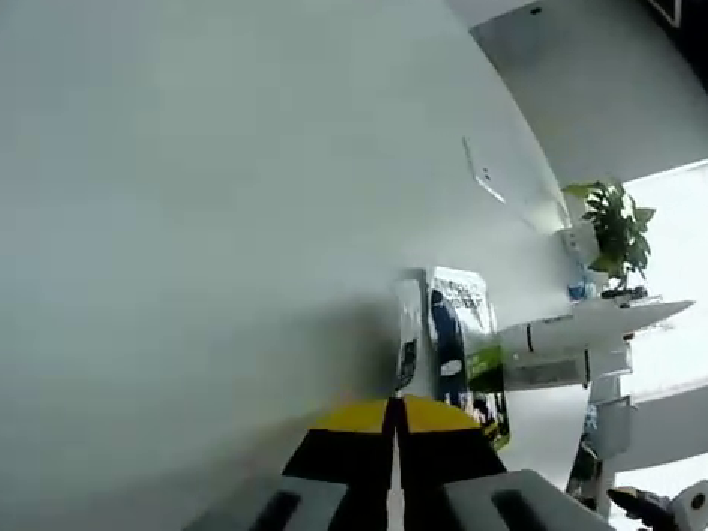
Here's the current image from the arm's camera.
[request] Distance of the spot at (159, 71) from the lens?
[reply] 9.5 centimetres
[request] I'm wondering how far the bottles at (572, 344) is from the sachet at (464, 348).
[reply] 9.6 centimetres
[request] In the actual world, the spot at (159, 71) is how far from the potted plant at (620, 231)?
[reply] 114.3 centimetres
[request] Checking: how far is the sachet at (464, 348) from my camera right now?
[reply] 20.1 centimetres
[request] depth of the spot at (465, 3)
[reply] 171.3 centimetres
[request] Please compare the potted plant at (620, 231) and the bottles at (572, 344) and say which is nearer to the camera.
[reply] the bottles
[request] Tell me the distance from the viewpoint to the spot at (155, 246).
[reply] 9.1 centimetres
